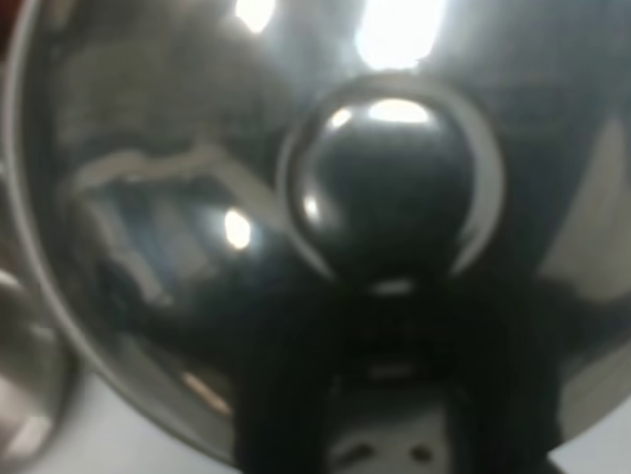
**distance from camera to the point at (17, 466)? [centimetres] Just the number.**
24.7

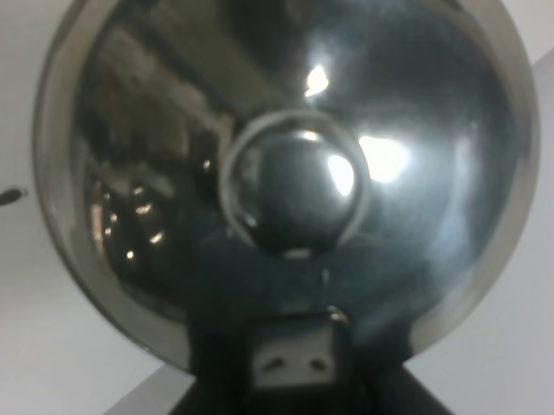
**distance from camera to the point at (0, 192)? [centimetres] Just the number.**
21.5

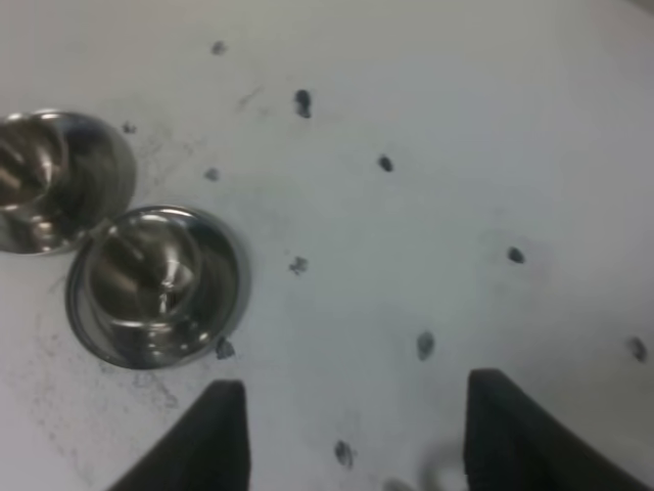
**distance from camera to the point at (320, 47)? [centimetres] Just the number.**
39.6

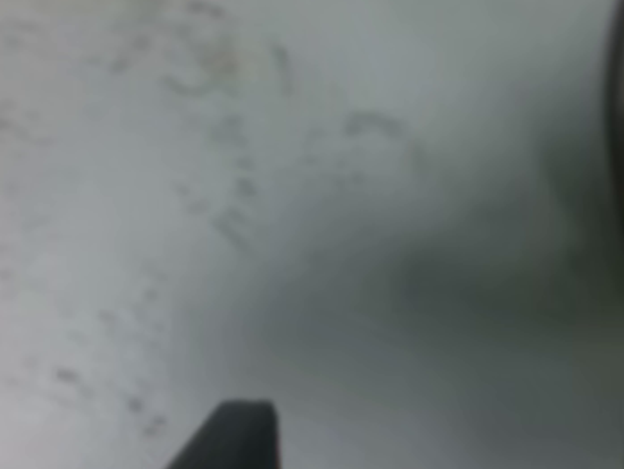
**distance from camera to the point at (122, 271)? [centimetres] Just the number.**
16.4

